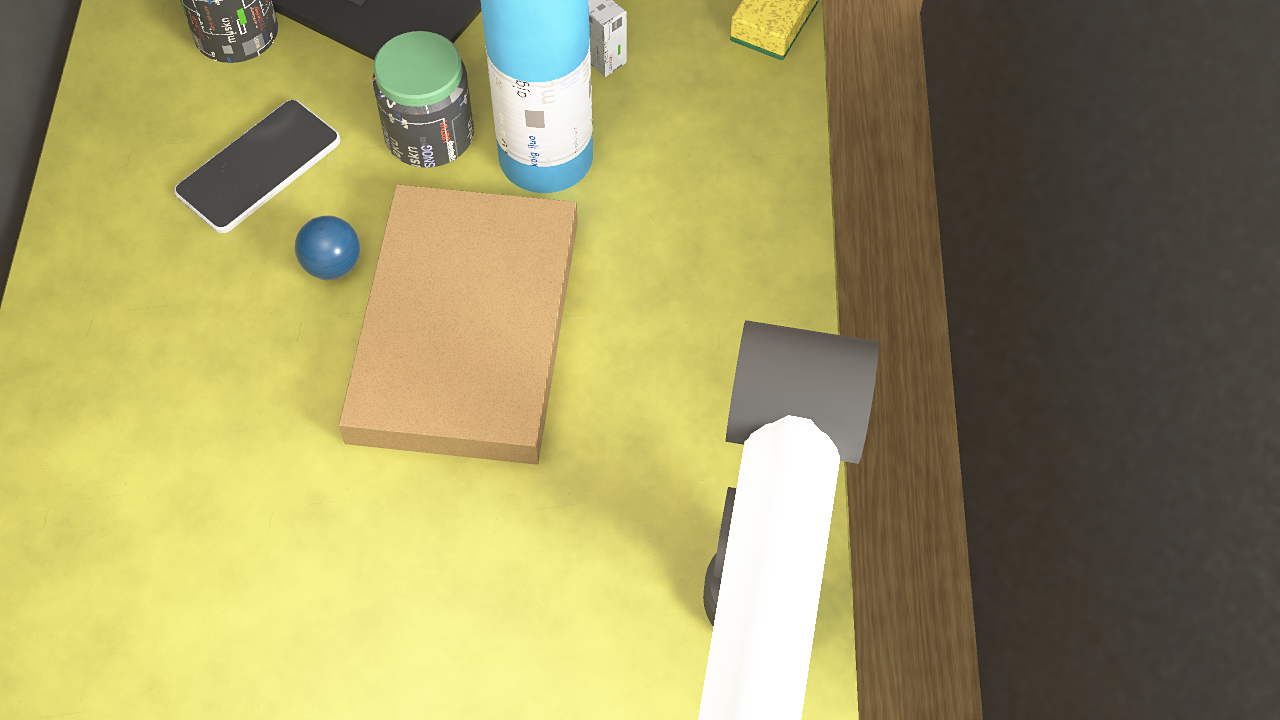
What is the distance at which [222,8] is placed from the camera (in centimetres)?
144.7

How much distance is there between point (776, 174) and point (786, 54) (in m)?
0.144

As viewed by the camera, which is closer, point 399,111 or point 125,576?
point 125,576

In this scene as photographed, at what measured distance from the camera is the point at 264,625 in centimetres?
123.3

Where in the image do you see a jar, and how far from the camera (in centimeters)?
[423,99], 137.3 centimeters

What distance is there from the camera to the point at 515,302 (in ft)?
4.407

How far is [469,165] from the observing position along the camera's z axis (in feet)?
4.787

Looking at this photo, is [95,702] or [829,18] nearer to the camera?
[95,702]

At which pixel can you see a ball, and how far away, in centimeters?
(327,247), 135.0 centimeters

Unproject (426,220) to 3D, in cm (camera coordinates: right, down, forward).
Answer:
(-18.8, -12.3, 138.5)

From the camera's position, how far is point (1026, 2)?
1.840 metres

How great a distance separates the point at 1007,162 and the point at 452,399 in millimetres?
909

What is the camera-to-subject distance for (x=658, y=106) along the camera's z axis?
1496 mm

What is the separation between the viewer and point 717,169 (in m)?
1.459

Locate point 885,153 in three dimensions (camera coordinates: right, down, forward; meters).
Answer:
(0.379, -0.319, 2.434)

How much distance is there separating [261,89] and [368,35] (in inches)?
4.52

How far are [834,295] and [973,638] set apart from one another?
81.5cm

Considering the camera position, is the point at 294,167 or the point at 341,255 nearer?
the point at 341,255

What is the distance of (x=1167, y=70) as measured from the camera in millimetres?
1329
